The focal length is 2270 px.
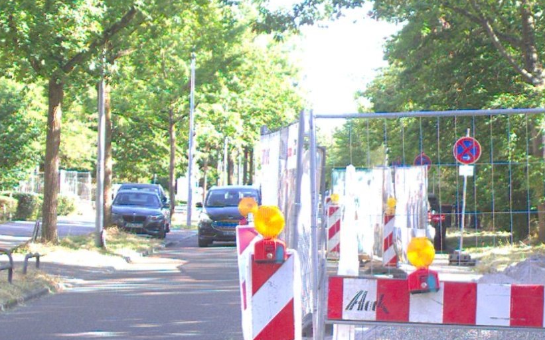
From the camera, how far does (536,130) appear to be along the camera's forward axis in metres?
57.7

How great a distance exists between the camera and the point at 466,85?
6623 centimetres

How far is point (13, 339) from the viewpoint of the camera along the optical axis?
2406cm

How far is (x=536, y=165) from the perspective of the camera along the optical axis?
60.7m

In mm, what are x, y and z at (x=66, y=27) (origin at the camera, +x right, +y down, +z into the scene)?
(-4233, -2921, 46930)

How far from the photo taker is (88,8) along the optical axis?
147 ft

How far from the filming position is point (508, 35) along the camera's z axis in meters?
61.4

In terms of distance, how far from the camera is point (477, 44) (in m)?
64.5

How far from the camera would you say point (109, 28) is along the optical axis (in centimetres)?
4811

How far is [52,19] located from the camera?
153 ft
